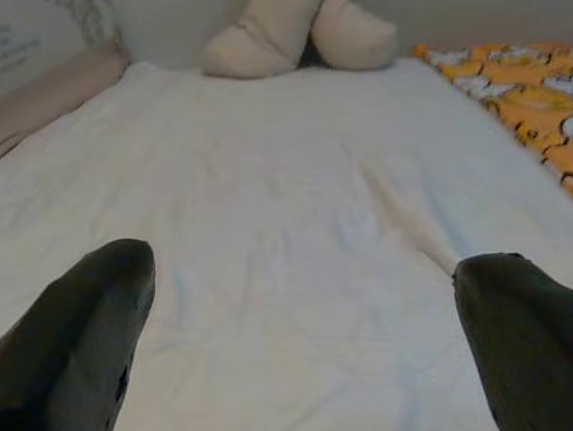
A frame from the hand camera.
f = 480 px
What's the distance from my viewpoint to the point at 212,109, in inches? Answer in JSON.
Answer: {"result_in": 34.9}
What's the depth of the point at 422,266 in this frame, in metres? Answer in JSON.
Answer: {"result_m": 0.419}
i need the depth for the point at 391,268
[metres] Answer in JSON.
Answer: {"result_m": 0.418}
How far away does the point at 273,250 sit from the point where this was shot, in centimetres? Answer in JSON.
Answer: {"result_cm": 44.8}
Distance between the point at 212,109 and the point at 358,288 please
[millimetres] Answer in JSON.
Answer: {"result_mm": 590}
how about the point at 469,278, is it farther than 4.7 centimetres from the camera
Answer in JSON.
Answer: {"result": true}
